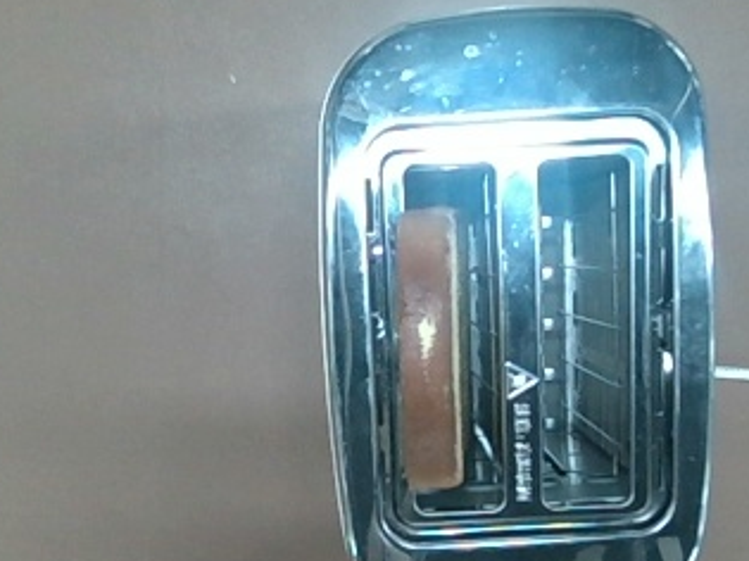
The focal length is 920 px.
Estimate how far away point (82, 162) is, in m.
0.534
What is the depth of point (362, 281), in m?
0.360
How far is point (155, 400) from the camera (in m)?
0.554
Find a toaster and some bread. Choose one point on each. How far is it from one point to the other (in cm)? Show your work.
Toaster: at (517, 314), depth ≈ 36.2 cm
Bread: at (429, 345), depth ≈ 32.7 cm
Offset across the image ≈ 4.0 cm
Depth offset = 36.2 − 32.7 = 3.5 cm
Total distance = √(offset across the image² + depth offset²) = √(4.0² + 3.5²) = 5.3 cm
